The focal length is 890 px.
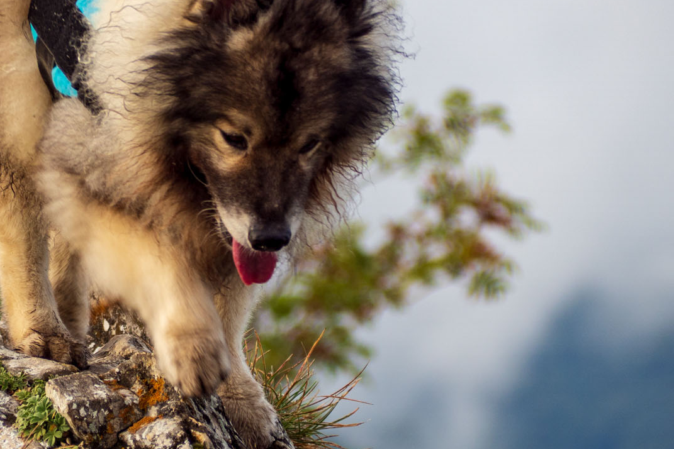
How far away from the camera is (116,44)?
3.29m

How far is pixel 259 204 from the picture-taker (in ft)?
10.1

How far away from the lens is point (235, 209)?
3.14 m

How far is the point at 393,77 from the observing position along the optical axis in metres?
3.64

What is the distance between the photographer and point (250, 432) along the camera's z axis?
155 inches

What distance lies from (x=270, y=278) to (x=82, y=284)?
5.30ft

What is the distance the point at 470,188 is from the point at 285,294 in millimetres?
1943

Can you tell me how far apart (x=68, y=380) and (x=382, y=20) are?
1.91 meters

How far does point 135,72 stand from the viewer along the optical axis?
3208 mm

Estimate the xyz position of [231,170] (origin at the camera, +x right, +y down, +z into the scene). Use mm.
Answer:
(-374, -194, 3148)

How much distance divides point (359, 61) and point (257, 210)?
72cm

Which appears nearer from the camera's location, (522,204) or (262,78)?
(262,78)

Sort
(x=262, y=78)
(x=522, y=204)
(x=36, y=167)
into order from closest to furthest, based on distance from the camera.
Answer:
(x=262, y=78) → (x=36, y=167) → (x=522, y=204)

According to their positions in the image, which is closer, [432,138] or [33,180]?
[33,180]

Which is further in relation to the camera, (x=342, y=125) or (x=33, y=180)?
(x=33, y=180)

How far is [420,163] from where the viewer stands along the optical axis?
8.31 metres

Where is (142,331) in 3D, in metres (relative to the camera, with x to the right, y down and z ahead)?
(-1.06, 0.59, 4.78)

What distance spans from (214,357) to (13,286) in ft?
5.10

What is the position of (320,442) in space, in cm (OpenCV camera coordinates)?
(-8, 110, 449)

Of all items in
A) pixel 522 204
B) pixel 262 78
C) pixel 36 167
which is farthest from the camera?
pixel 522 204

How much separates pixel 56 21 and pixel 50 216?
0.81 meters

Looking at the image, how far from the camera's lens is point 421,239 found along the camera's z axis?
330 inches

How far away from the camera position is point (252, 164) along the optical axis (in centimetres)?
312
